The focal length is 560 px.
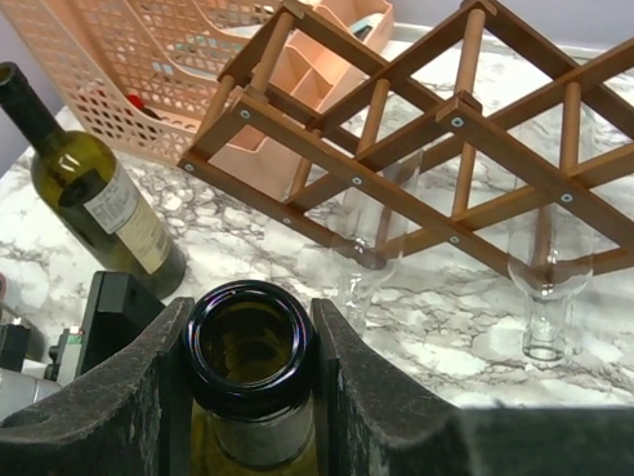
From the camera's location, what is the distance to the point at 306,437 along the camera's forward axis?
151mm

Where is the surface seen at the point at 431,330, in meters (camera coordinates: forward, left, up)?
(0.535, -0.106, -0.087)

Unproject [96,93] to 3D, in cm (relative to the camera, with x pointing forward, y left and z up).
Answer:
(66.3, 27.0, 17.6)

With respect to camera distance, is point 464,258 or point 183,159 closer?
point 183,159

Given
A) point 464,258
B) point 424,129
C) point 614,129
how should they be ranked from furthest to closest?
1. point 614,129
2. point 464,258
3. point 424,129

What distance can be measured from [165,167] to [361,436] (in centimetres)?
69.4

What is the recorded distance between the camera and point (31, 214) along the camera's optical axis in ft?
2.36

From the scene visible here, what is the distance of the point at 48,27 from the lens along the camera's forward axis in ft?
1.93

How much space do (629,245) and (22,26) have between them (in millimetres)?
648

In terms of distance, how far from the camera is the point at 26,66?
81.0cm

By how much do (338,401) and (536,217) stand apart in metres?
0.49

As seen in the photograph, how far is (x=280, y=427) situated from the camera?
12.8 centimetres

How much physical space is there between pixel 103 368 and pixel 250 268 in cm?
51.5

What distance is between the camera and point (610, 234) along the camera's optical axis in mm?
433

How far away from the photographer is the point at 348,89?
71.3cm

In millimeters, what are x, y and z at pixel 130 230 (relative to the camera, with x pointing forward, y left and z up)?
(515, 176, 7)

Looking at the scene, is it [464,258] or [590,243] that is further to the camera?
[464,258]

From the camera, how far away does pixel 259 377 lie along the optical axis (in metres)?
0.14

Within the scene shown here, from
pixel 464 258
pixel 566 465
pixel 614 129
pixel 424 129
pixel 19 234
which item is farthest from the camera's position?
pixel 19 234

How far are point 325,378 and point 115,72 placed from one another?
740mm

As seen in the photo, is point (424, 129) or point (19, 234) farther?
point (19, 234)

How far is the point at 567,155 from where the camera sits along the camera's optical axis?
0.42 m

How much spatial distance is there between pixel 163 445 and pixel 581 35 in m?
0.75
